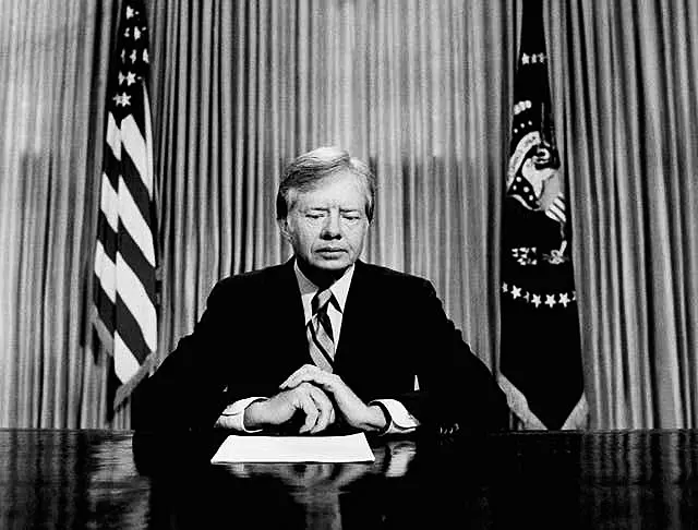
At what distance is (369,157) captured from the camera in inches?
140

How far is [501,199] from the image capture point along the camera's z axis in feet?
11.2

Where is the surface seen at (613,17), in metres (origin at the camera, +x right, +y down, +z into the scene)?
(1.19, -1.11, 3.40)

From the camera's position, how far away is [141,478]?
904mm

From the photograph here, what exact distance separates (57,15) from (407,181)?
1.94m

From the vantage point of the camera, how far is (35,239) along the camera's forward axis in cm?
365

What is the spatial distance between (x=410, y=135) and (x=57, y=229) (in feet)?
5.76

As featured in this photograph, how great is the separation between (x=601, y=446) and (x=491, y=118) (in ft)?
8.00

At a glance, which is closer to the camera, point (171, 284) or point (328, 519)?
point (328, 519)

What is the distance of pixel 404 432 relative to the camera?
166 centimetres

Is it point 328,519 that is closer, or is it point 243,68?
point 328,519

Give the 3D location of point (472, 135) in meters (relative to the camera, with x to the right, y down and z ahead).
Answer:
(0.57, -0.60, 3.48)

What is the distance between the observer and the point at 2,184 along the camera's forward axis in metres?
3.72

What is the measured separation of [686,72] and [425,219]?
51.7 inches

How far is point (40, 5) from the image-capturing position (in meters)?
3.79

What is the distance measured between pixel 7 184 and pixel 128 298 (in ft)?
3.12

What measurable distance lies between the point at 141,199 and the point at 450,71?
5.08ft

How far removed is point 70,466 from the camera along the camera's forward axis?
1.02 metres

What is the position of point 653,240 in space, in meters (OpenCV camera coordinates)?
(1.33, -0.11, 3.28)

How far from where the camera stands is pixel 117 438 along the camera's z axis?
1377mm
